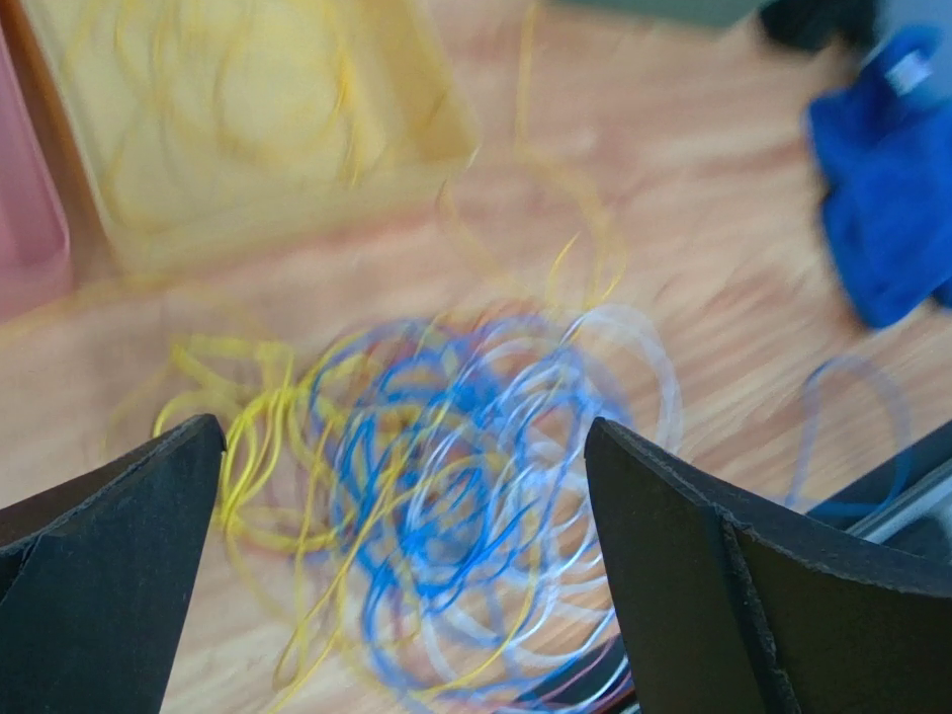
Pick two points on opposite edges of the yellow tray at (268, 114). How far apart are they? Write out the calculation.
True size ≈ 18.6 cm
Edges: (69, 133), (432, 35)
Size in the image = √((432 − 69)² + (133 − 35)²) = 376 px
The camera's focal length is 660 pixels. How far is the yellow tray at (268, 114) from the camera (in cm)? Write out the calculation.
Distance from the camera = focal length × true size / size in the image = 660 × 18.6 / 376 = 32.6 cm
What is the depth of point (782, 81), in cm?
54.0
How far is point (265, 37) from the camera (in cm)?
35.9
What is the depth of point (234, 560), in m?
0.31
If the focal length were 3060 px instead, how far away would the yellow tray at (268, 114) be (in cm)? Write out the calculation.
Distance from the camera = focal length × true size / size in the image = 3060 × 18.6 / 376 = 151.4 cm
